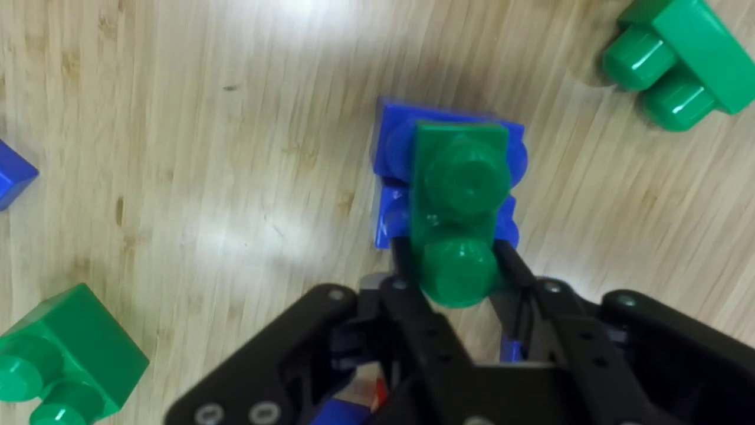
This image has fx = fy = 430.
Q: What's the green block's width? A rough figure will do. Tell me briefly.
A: Just about 3 centimetres.
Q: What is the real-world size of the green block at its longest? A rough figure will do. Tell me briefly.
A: 6 centimetres or so.
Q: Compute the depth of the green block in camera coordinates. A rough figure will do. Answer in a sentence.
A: The depth is 14 centimetres.
